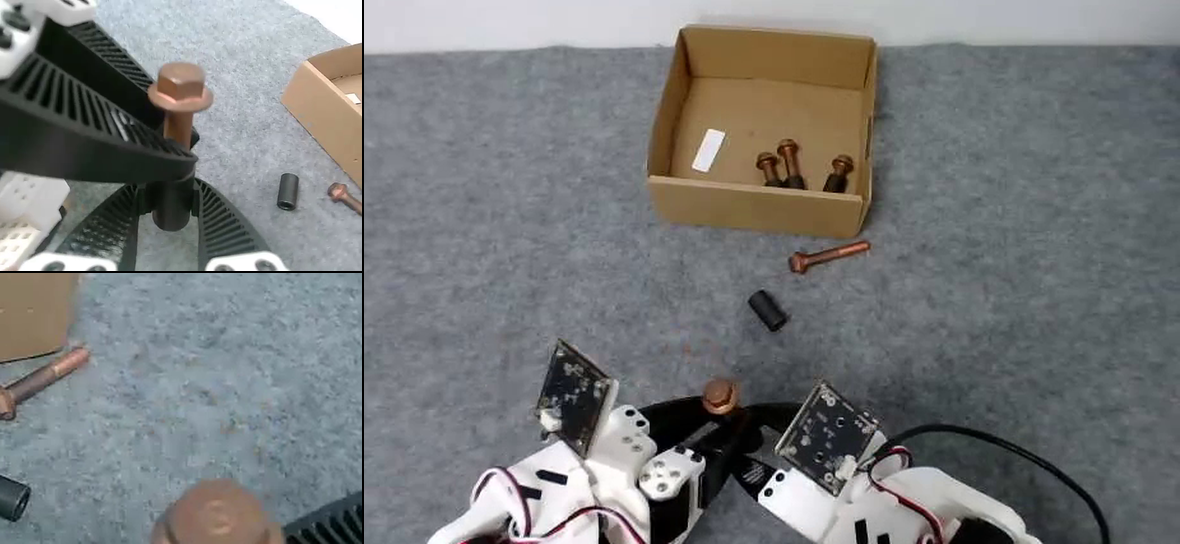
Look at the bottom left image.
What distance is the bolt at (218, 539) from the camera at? About 9.3 cm from the camera.
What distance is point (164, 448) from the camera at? About 29.7 cm from the camera.
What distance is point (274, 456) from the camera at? About 32.0 cm from the camera.
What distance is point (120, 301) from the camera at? About 33.2 cm from the camera.
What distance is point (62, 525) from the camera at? About 26.0 cm from the camera.
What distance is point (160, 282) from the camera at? About 34.9 cm from the camera.
